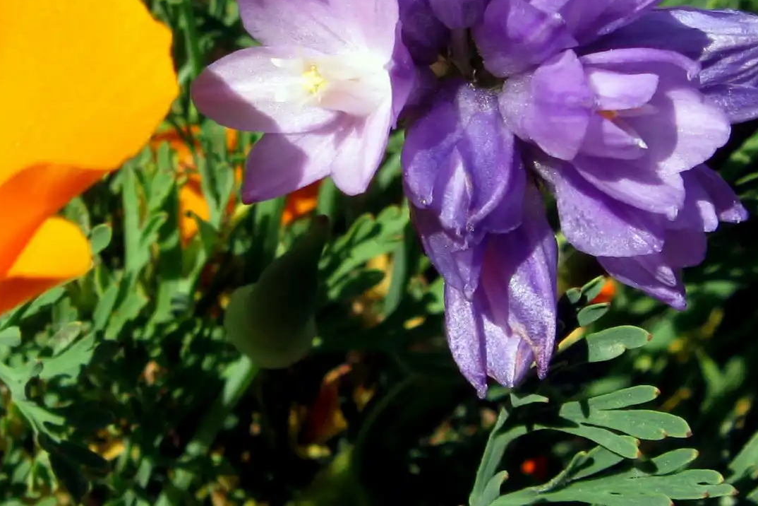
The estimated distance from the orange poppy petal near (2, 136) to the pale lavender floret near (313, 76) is 2.6 centimetres.
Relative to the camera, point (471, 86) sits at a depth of 13.0 centimetres.
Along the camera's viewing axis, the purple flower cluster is 12.7 centimetres out.
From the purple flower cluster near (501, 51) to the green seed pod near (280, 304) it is 2.9 centimetres.
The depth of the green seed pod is 13.8 centimetres.
